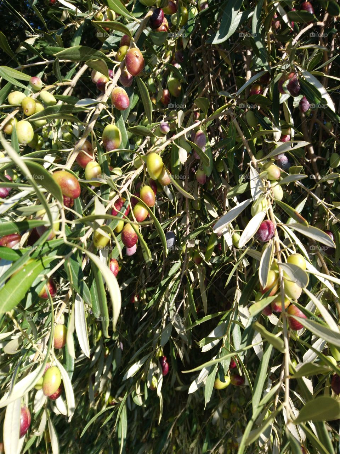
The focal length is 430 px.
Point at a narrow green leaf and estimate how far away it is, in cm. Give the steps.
Position in the image: (145, 98)
Edges: (139, 77), (151, 122)
Apparent size = √((151 - 139)² + (122 - 77)²) = 47 px
Physical size ≈ 3.6 cm
Depth = focal length · physical size / apparent size = 430 · 3.6 / 47 = 32.9 cm
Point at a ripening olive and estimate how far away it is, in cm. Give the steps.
Position in the image: (51, 381)
Edges: (47, 395), (55, 366)
Apparent size = √((55 - 47)² + (395 - 366)²) = 30 px
Physical size ≈ 2.1 cm
Depth = focal length · physical size / apparent size = 430 · 2.1 / 30 = 30.1 cm
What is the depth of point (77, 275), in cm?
27.8
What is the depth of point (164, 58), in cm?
44.7
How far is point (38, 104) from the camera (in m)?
0.36
